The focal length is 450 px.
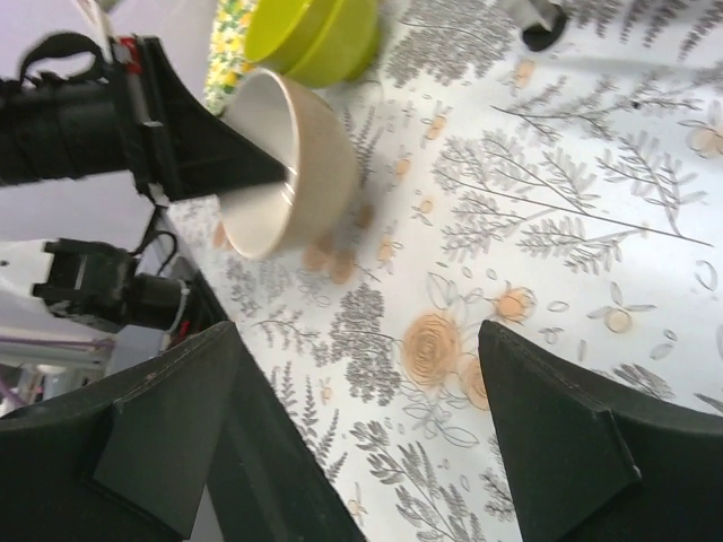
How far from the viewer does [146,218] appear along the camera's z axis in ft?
2.491

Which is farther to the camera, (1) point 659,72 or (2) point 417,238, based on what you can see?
(2) point 417,238

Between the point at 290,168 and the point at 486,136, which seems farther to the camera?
the point at 290,168

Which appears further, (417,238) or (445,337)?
(417,238)

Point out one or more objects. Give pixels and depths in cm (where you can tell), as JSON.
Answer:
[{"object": "lime-green bowl", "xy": [322, 34], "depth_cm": 32.2}, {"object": "beige bowl", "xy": [288, 158]}]

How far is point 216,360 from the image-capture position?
0.419 feet

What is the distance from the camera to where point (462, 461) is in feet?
0.693

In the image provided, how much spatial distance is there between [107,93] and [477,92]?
221 millimetres

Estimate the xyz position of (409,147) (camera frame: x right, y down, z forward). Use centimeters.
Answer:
(3.2, -8.7, 30.1)

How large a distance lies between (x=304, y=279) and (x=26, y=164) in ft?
0.638

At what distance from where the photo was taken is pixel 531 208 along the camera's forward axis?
21.8cm

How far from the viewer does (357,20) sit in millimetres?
333

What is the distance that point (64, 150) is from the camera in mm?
264

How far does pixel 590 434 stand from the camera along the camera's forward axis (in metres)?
0.079

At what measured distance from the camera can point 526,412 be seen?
108 mm

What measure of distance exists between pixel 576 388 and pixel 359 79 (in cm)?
34.4

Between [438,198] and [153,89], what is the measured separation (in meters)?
0.183

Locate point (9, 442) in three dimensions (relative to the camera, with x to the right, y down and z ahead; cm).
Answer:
(-4.3, 2.0, 5.4)
